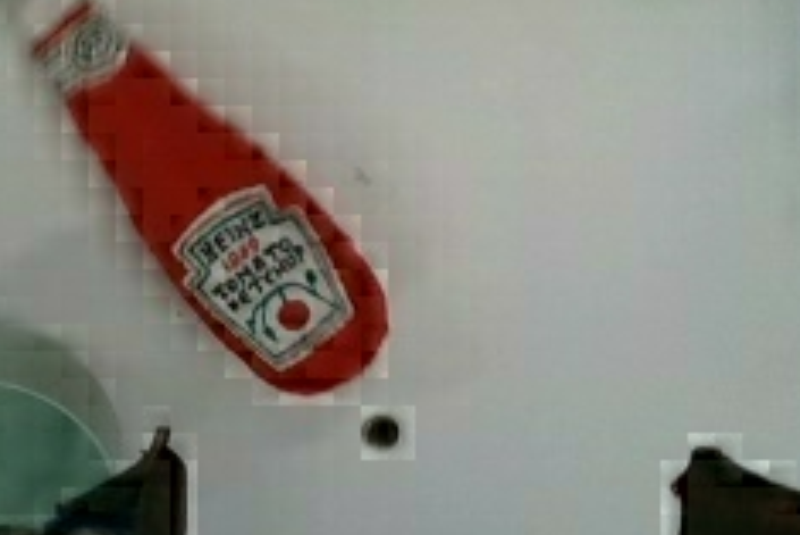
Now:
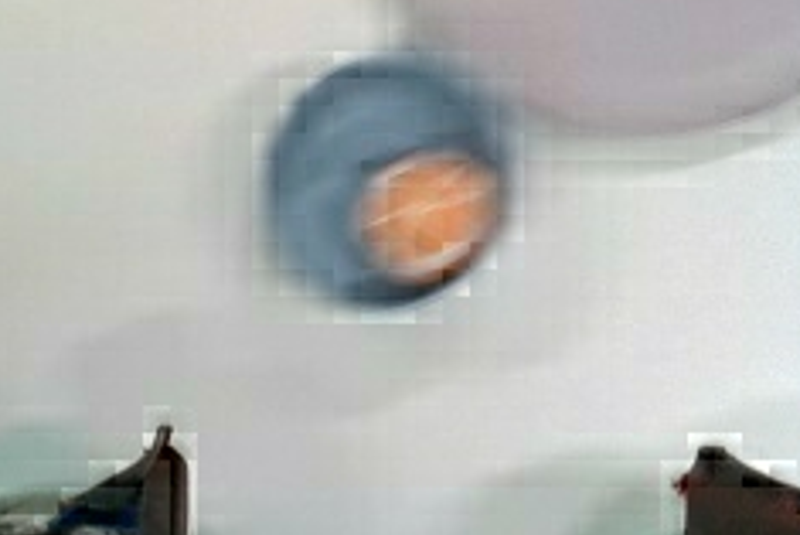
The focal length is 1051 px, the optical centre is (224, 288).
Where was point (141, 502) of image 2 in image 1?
on the gripper
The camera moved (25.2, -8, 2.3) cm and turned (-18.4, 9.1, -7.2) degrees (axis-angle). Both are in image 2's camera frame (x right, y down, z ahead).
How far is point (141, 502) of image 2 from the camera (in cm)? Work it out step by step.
In image 1: it moves with the camera, so can't triangulate
Estimated depth ≈ 13.2 cm
